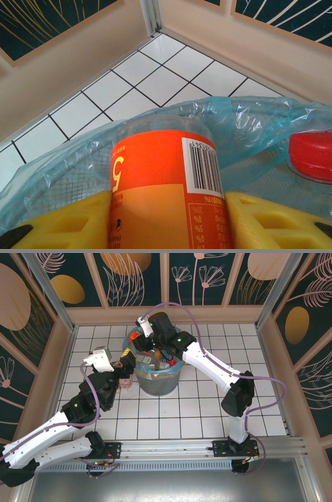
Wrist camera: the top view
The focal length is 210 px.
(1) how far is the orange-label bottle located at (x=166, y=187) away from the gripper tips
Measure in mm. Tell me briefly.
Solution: The distance from the fingertips to the orange-label bottle located at (x=166, y=187) is 20 mm.
